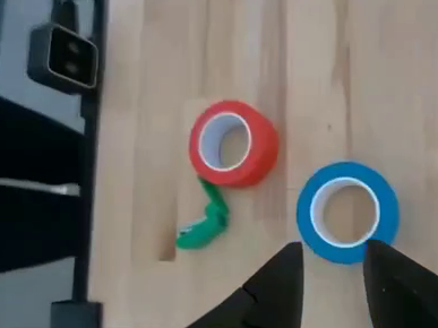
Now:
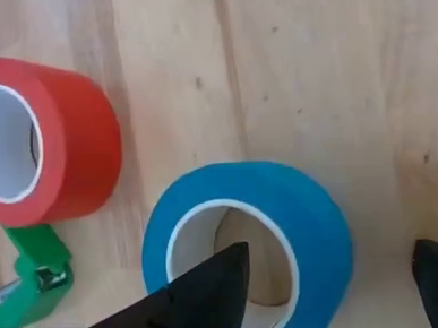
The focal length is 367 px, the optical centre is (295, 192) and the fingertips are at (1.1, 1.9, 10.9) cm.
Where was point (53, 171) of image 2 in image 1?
[251, 159]
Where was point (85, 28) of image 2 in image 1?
[268, 95]
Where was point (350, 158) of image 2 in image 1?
[404, 171]
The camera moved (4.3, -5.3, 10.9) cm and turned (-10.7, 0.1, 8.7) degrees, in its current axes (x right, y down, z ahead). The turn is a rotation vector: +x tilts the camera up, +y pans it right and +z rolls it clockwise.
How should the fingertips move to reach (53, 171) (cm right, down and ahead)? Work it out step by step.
Same point in image 1: (251, 159)
Lens distortion: small
Corrected for the turn = (251, 159) rotated by (10.7, -0.1, -8.7) degrees = (239, 96)
Shift in x = 239 - 53 = 186 px
Pixels from centre = 239 - 295 = -56 px
Depth = (focal length * move right - pixels from centre * move ahead) / shift = (367 * 4.3 - (-56) * 10.9) / 186 = (1578.1 - (-610.4)) / 186 = 2188.5 / 186 = 11.8 cm
Right of the camera = (x - centre x) * depth / focal length = (53 - 295) * 11.8 / 367 = -7.8 cm
Down from the camera = (y - centre y) * depth / focal length = (171 - 192) * 11.8 / 367 = -0.7 cm
Offset = (right, down, depth) - fingertips = (-7.8, -0.7, 11.8) - (1.1, 1.9, 10.9) = (-8.9, -2.6, 0.9) cm
Between the fingers? no
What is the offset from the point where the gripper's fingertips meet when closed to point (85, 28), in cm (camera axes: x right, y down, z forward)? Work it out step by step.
Same point in image 1: (268, 95)
Lens distortion: small
Corrected for the turn = (268, 95) rotated by (10.7, -0.1, -8.7) degrees = (245, 23)
Shift in x = 245 - 85 = 160 px
Pixels from centre = 245 - 295 = -50 px
Depth = (focal length * move right - pixels from centre * move ahead) / shift = (367 * 4.3 - (-50) * 10.9) / 160 = (1578.1 - (-545)) / 160 = 2123.1 / 160 = 13.3 cm
Right of the camera: about -7.8 cm
Down from the camera: about -6.0 cm
Offset = (right, down, depth) - fingertips = (-7.8, -6.0, 13.3) - (1.1, 1.9, 10.9) = (-8.9, -7.9, 2.4) cm
Between the fingers? no
